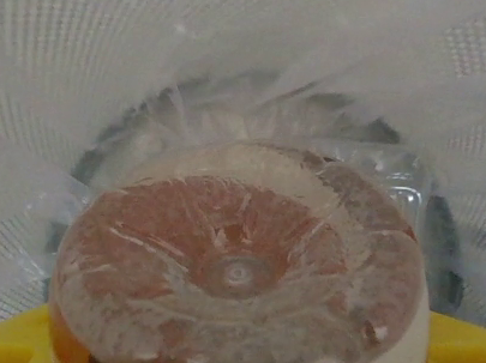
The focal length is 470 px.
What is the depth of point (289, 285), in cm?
6.3
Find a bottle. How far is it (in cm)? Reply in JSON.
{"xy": [240, 285], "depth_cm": 6.6}
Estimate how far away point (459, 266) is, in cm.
21.4
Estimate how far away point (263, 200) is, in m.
0.076
